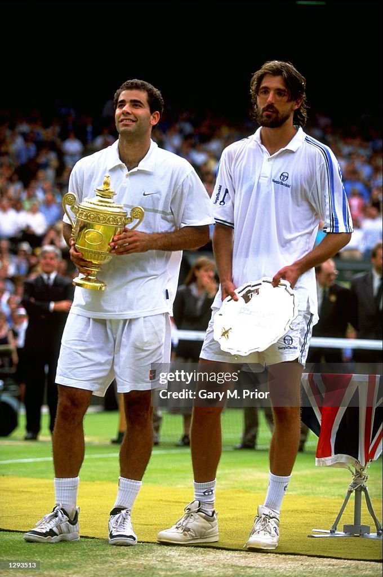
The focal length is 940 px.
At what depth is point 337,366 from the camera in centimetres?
733

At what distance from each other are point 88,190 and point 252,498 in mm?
2766

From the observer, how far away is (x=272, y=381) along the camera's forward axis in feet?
15.6

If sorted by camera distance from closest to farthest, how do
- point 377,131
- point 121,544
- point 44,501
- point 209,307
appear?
point 121,544 → point 44,501 → point 209,307 → point 377,131

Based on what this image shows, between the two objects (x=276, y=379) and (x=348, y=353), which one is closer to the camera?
(x=276, y=379)

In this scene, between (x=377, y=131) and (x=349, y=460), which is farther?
(x=377, y=131)

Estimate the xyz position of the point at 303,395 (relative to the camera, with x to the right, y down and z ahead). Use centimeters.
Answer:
(58, 55, 489)

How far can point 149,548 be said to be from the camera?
455cm

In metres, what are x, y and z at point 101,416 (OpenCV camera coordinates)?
(-1.50, 2.12, 15.68)

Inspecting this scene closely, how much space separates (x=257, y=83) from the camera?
16.2 feet

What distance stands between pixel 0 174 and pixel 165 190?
17.3m

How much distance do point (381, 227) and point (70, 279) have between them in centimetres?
466

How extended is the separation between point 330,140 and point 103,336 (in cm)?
2274

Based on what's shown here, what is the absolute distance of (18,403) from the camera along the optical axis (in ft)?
41.8

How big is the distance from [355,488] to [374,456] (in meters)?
0.22

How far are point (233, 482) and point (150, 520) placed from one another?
2260 mm

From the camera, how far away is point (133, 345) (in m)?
4.84

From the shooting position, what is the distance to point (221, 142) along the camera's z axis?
26.2 metres

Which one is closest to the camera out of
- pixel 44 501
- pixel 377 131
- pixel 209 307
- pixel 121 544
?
pixel 121 544

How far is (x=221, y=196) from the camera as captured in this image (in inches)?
201

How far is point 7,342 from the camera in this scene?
1468 cm

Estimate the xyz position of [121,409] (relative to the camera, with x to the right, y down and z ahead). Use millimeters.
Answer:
(-767, 1328, 10328)

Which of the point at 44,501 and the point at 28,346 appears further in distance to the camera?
the point at 28,346
